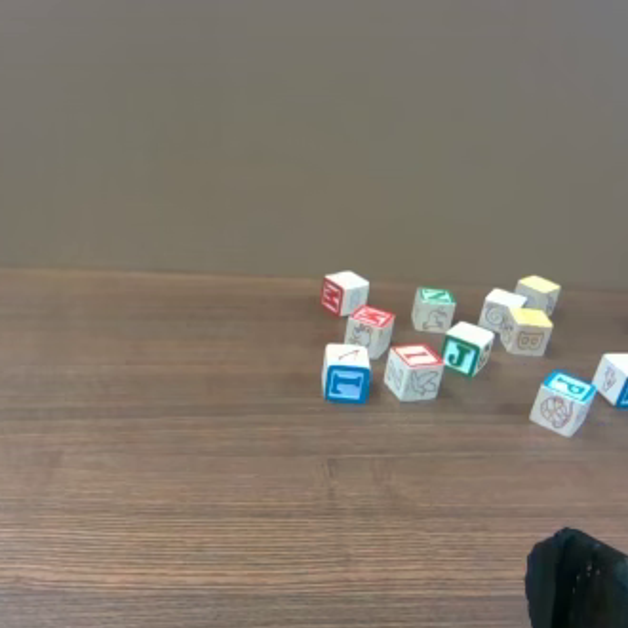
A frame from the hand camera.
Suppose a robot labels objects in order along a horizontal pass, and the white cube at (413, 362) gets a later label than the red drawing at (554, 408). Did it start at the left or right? right
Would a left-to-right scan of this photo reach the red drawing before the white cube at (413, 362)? no
